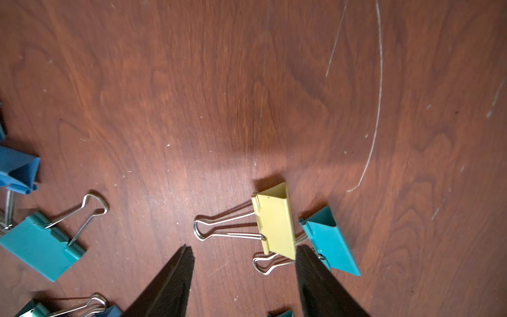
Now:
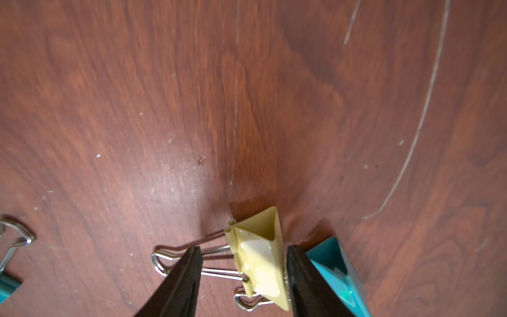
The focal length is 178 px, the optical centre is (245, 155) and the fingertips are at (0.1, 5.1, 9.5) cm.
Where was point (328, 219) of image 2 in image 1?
[322, 192]
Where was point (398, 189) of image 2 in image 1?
[369, 169]
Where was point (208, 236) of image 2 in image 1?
[236, 207]
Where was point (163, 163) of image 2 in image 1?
[210, 150]
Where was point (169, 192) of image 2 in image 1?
[212, 171]
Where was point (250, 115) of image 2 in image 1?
[270, 118]
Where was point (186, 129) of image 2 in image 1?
[229, 127]
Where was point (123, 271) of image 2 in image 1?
[169, 238]
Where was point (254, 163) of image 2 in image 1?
[271, 150]
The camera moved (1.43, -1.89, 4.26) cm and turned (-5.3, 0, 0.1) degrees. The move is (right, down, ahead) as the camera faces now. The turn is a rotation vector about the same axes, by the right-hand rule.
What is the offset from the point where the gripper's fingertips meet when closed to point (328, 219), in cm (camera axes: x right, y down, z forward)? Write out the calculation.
Same point in image 1: (322, 192)
Lens distortion: small
Corrected for the turn = (322, 192) rotated by (5.3, 0, -0.1) degrees = (321, 175)
Shift in y = 175 - 219 = -44 px
Pixels from centre = 175 - 155 = 20 px
Depth = (focal length * move down - pixels from centre * move ahead) / shift = (178 * (-1.89) - 20 * 4.26) / (-44) = (-336.42 - 85.2) / (-44) = -421.62 / (-44) = 9.6 cm
Right of the camera ~ 4.5 cm
Down from the camera ~ 3.2 cm
Offset = (right, down, depth) - fingertips = (4.5, 3.2, 9.6) - (0.1, 5.1, 9.5) = (4.4, -1.9, 0.1) cm
Would closing now pinch that exact spot? maybe
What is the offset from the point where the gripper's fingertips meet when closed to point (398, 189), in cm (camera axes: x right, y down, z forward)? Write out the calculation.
Same point in image 1: (369, 169)
Lens distortion: small
Corrected for the turn = (369, 169) rotated by (5.3, 0, -0.1) degrees = (369, 152)
Shift in y = 152 - 189 = -37 px
Pixels from centre = 152 - 155 = -3 px
Depth = (focal length * move down - pixels from centre * move ahead) / shift = (178 * (-1.89) - (-3) * 4.26) / (-37) = (-336.42 - (-12.78)) / (-37) = -323.64 / (-37) = 8.7 cm
Right of the camera = (x - centre x) * depth / focal length = (398 - 245) * 8.7 / 178 = 7.5 cm
Down from the camera = (y - centre y) * depth / focal length = (189 - 155) * 8.7 / 178 = 1.7 cm
Offset = (right, down, depth) - fingertips = (7.5, 1.7, 8.7) - (0.1, 5.1, 9.5) = (7.4, -3.4, -0.8) cm
Would closing now pinch that exact spot? no
